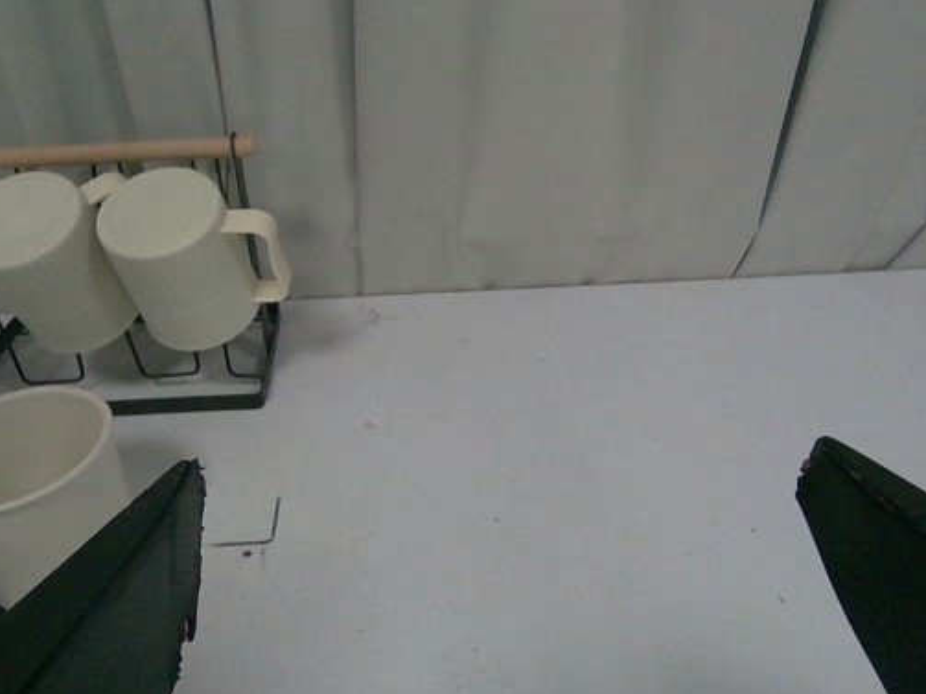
How much should the claw move across and up or down to aim at the cup at column 17, row 479 (millimeters)? Format: JSON Positive means right and down.
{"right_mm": -231, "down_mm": 223}
What is the depth gap between the gripper fingertips and the cup at column 17, row 479, along the approach direction only (millimeters)? Format: JSON
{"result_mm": 227}
Work out how far the gripper fingertips are from the small white mug at column 26, row 234. (Unit: millimeters) Format: JSON
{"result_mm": 393}
